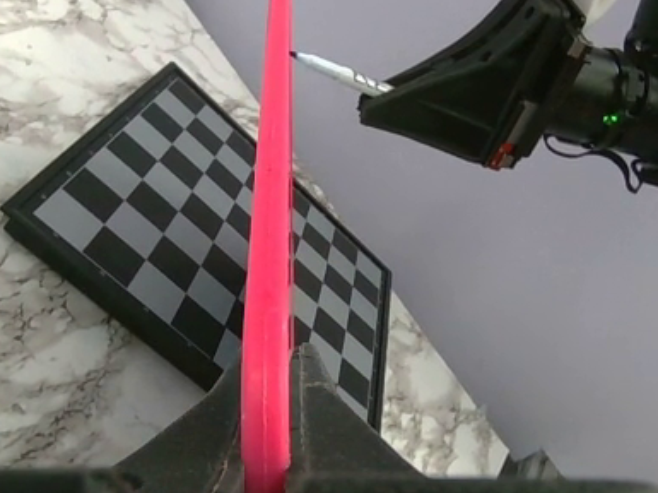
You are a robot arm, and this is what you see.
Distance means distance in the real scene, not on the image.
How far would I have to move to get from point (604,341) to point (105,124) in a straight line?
Approx. 0.557m.
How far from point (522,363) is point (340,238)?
Approx. 0.264m.
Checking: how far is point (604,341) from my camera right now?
Approx. 0.732m.
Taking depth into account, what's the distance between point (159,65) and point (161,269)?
Approx. 0.303m.
